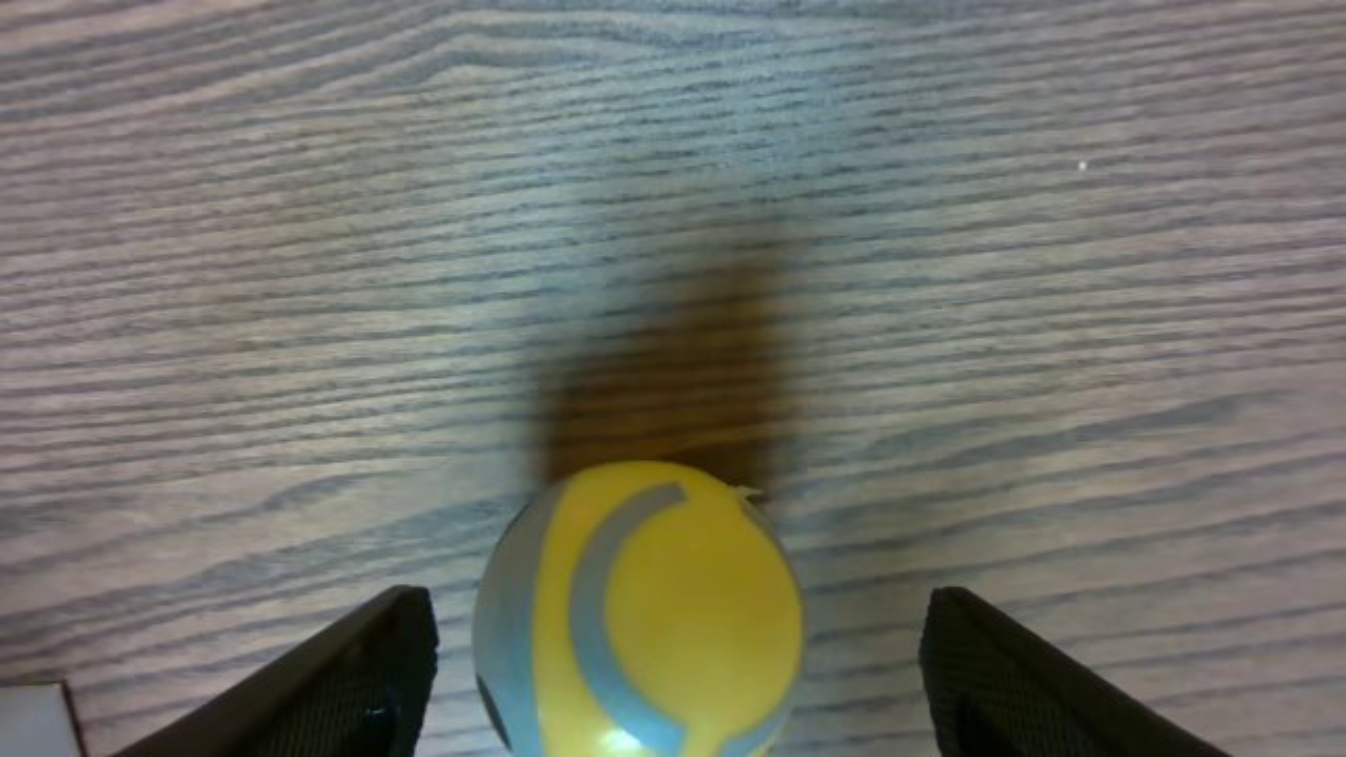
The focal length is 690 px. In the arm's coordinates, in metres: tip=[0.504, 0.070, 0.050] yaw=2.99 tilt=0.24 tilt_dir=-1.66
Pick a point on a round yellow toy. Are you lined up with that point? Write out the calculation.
Round yellow toy: pixel (638, 621)
Spot straight below the gripper: (665, 618)
Offset right in the image ≈ -0.004 m
Offset up in the image ≈ -0.001 m
Image right, in the arm's axes = (cos(yaw), sin(yaw)) = (cos(2.99), sin(2.99)) = (-0.989, 0.151)
Image up, in the arm's axes = (-sin(yaw), cos(yaw)) = (-0.151, -0.989)
Move = offset right × image right + offset up × image up = -0.004 × (-0.989, 0.151) + (-0.001) × (-0.151, -0.989) = (0.004, 0.000) m
Goal = tip + move = (0.504, 0.070) + (0.004, 0.000) = (0.508, 0.070) m
Distance to move = √(0.004² + 0.000²) = 0.004 m
Lined up (within 0.02 m)? 0.004 < 0.02, so yes
